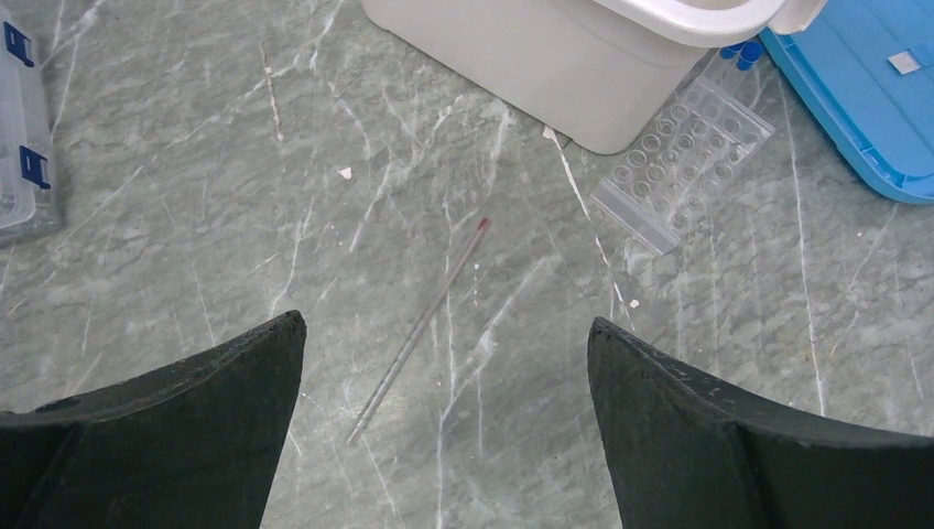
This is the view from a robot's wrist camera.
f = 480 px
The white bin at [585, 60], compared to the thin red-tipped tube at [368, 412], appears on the right side in the image.
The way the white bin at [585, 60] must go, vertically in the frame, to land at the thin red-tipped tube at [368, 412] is down.
